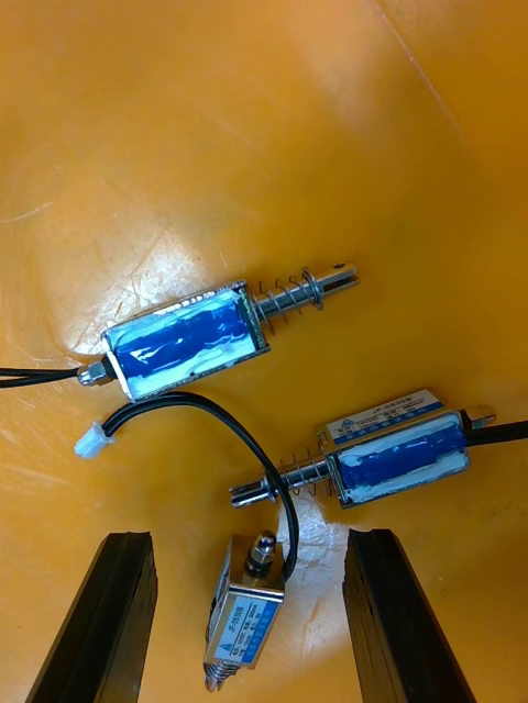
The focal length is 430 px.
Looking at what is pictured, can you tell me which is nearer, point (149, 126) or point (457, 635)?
point (149, 126)

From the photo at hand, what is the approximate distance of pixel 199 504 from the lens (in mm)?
112

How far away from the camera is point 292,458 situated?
10.8 centimetres

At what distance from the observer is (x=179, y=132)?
90mm

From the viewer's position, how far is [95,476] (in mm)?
110

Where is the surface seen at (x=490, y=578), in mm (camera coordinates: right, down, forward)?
(66, 66, 119)

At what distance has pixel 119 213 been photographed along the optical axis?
0.094 m

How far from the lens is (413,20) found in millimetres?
85

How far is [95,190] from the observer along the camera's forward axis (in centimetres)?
9.3

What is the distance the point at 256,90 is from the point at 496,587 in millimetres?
142

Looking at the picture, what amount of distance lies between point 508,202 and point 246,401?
0.073 metres

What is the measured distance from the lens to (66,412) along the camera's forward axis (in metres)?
0.105

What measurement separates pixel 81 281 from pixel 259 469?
6.2 centimetres

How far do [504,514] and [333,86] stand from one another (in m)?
0.114

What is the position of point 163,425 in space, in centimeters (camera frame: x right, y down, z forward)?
(-2.2, 2.1, 10.6)

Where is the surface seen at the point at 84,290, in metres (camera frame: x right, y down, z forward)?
(-0.038, -0.011, 0.098)

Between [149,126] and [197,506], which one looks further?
[197,506]

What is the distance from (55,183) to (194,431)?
6.4 cm

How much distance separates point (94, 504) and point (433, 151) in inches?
4.61

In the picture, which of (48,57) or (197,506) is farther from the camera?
(197,506)

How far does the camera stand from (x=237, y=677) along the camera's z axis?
0.422 ft
